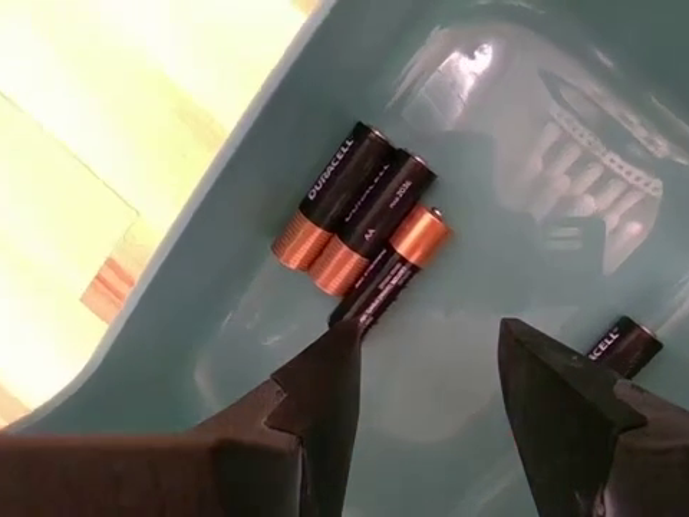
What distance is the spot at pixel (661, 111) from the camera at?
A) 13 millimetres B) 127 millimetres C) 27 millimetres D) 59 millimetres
B)
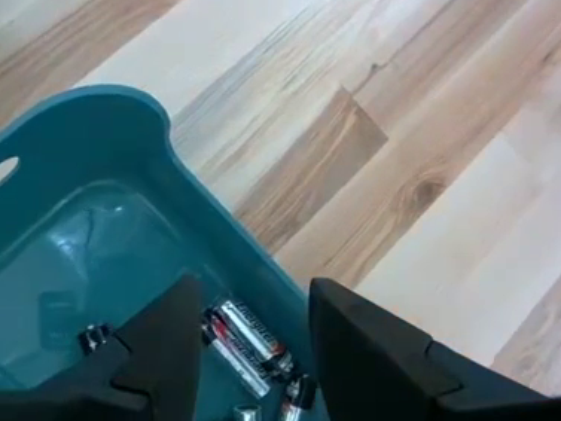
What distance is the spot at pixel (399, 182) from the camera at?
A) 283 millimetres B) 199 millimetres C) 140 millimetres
A)
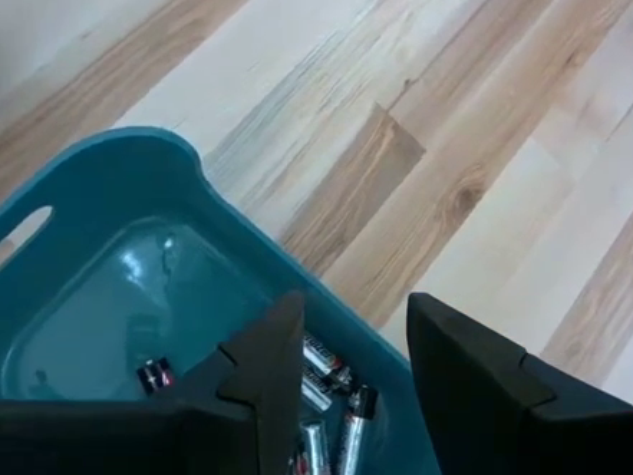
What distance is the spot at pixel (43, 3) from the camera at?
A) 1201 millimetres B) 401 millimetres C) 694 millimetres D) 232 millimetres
D)
